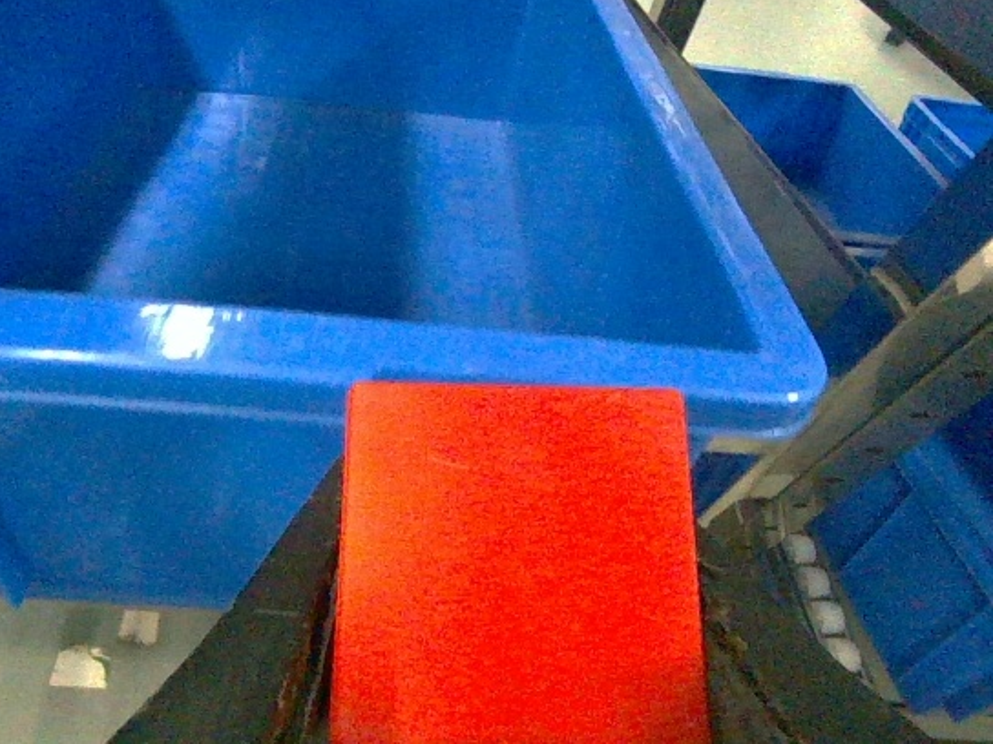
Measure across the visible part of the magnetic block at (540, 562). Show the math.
Actual size ~ 3.5 cm
Endpoints: (338, 562), (696, 562)
Size in the image = 696 - 338 = 358 px
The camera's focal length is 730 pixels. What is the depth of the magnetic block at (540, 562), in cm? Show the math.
Distance from the camera = focal length * actual size / size in the image = 730 * 3.5 / 358 = 7.1 cm
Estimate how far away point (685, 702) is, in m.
0.070
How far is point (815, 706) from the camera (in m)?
0.062
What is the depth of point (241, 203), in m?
0.510
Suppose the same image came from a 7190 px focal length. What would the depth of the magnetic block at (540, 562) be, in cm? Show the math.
Distance from the camera = focal length * actual size / size in the image = 7190 * 3.5 / 358 = 70.3 cm
